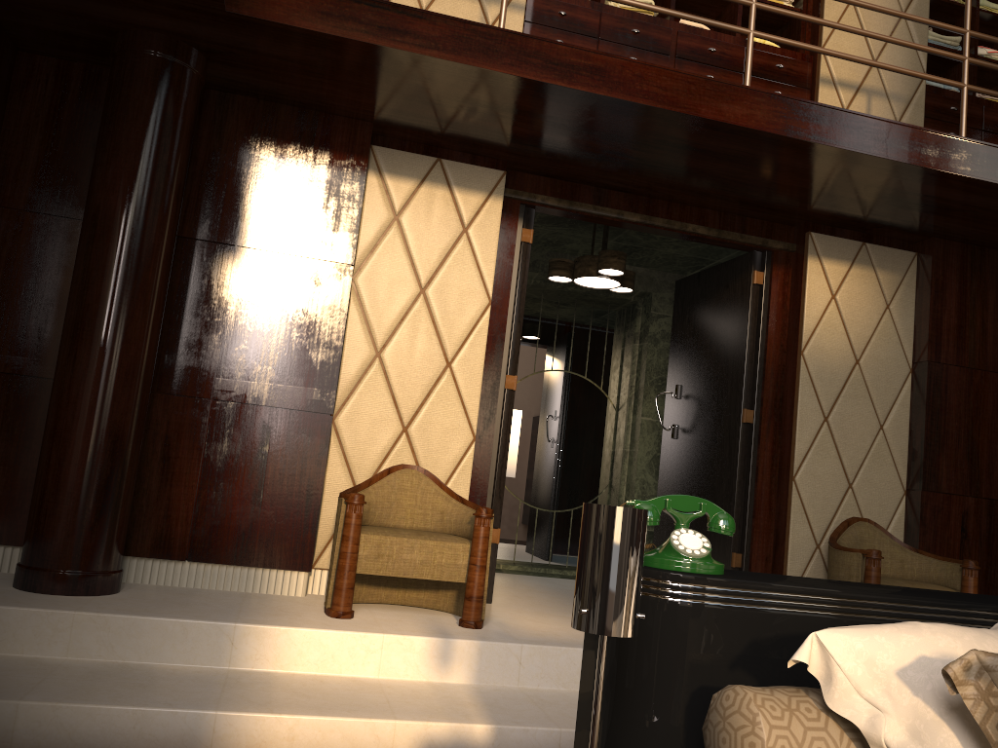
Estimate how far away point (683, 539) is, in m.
1.486
